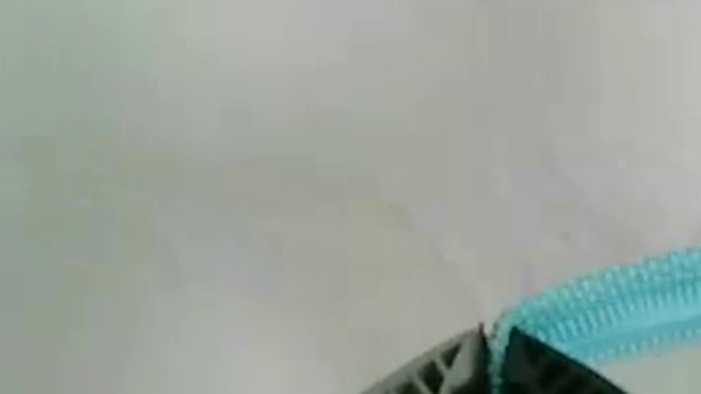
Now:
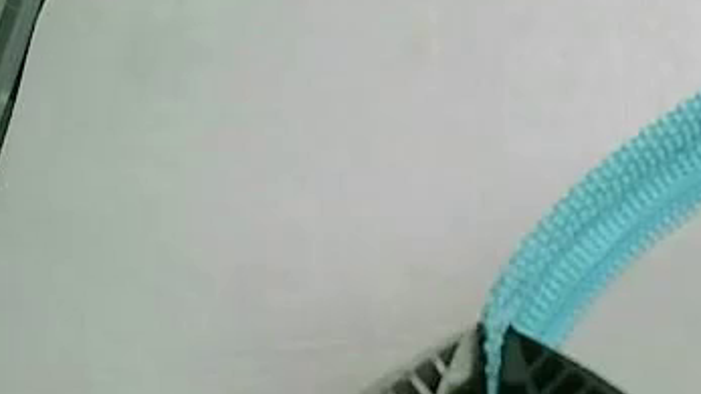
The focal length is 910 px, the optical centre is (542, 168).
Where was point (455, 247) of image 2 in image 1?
[252, 148]
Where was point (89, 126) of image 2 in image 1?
out of view
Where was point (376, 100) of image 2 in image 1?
out of view
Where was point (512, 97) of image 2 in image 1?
[347, 9]
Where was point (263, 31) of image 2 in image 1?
out of view
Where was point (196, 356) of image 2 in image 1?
out of view
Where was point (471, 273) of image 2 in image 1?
[263, 180]
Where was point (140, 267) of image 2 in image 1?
out of view
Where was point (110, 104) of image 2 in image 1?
out of view
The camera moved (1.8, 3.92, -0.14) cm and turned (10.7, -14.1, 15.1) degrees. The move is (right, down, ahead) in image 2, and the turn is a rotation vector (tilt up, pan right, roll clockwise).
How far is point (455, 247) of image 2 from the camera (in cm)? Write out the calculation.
In image 1: (252, 148)
Lens distortion: small
Corrected for the turn = (252, 148) rotated by (-10.7, 14.1, -15.1) degrees = (507, 361)
Parallax in y = 361 − 247 = 114 px
Pixels from centre = 361 − 168 = 193 px
Depth = (focal length × move down − pixels from centre × move ahead) / parallax = (910 × 3.92 − 193 × (-0.14)) / 114 = (3567.2 − (-27.02)) / 114 = 3594.22 / 114 = 31.5 cm
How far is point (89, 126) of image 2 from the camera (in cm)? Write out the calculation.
In image 1: out of view, so can't triangulate
Depth by eye ≈ 40.3 cm
